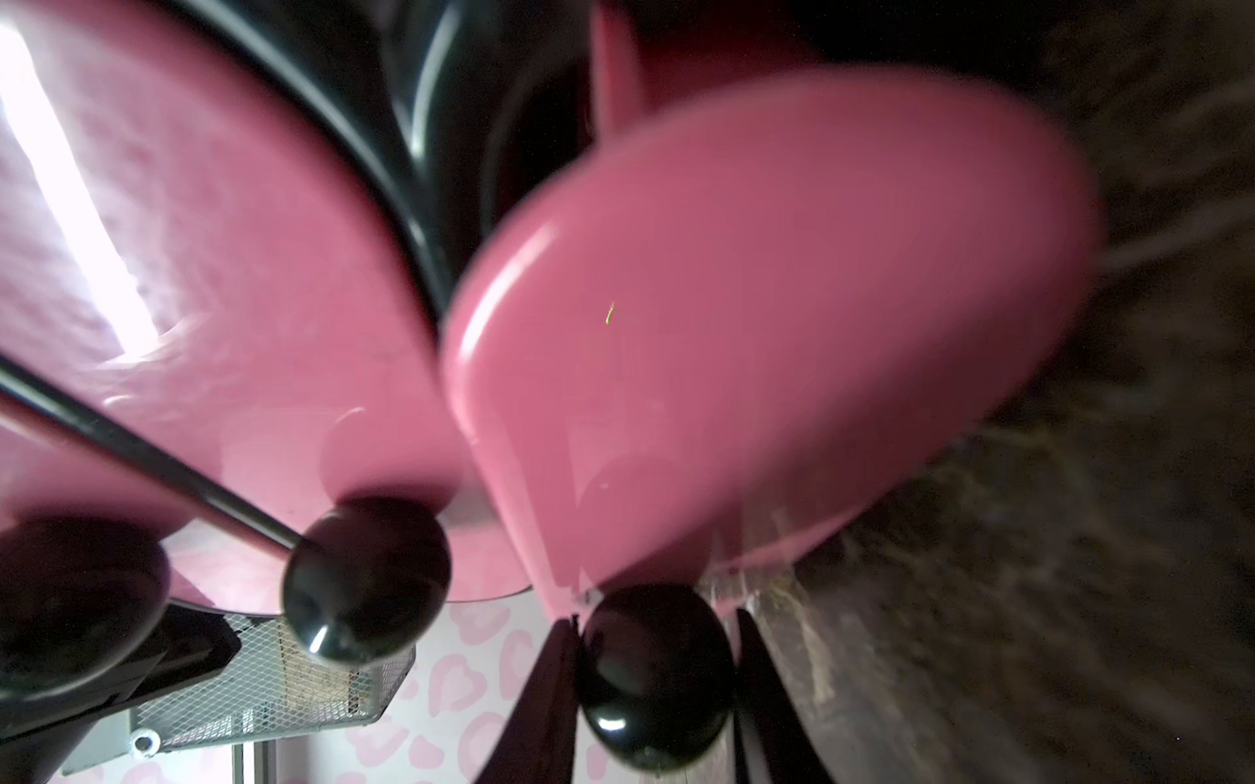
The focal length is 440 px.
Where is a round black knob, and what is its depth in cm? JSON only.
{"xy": [655, 684], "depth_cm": 7.2}
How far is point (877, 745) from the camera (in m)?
0.08
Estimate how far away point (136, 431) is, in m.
0.07
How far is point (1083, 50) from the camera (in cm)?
4.2
